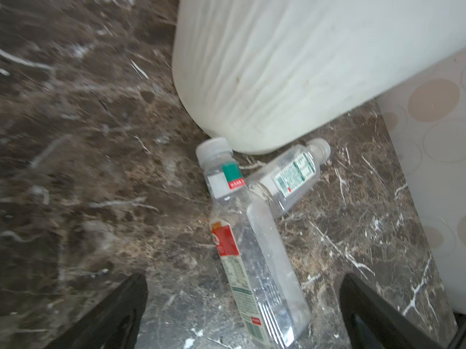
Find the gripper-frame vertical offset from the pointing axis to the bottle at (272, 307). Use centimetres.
10 cm down
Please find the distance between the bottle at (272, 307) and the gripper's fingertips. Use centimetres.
12 cm
